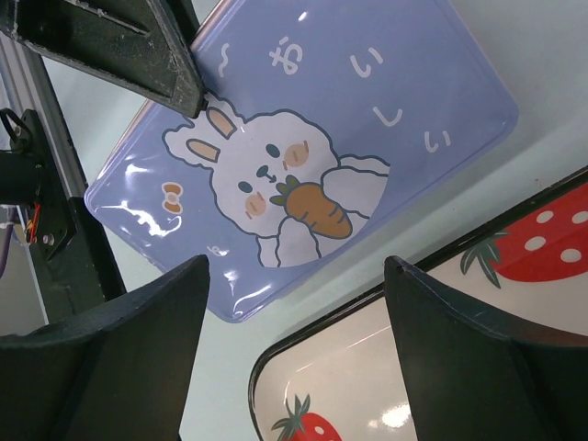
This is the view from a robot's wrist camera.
What depth does the camera see the lid at 303,138 at?
=> About 15.7 cm from the camera.
Tell me how far into the scene the spot at pixel 137,25 sits, measured from the camera.
=> Maybe 14.2 cm.
Please report the distance between the lens and the spot at pixel 574,283.
=> About 16.9 cm from the camera.
How far away from the viewer does the spot at pixel 255,263 sit?
=> 19.3 cm.
